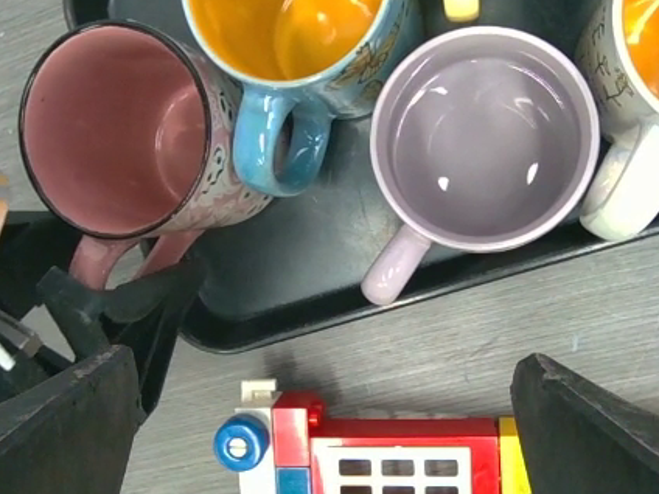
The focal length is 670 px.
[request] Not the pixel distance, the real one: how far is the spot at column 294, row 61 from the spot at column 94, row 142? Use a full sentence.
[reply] From the spot at column 294, row 61 to the spot at column 94, row 142 it is 11.6cm.
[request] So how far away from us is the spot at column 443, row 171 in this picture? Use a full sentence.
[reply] Looking through the camera, the spot at column 443, row 171 is about 36.4cm away.
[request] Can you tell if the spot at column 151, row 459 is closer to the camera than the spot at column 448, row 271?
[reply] no
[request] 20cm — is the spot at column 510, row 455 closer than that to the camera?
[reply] no
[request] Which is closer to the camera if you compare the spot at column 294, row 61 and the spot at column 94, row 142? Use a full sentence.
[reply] In the depth comparison of the spot at column 294, row 61 and the spot at column 94, row 142, the closer one is the spot at column 94, row 142.
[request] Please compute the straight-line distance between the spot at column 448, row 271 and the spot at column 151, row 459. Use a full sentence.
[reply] A straight line from the spot at column 448, row 271 to the spot at column 151, row 459 would be 22.1cm long.
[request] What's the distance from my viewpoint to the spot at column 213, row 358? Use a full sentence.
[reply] As far as I can tell, the spot at column 213, row 358 is 40.0cm from the camera.
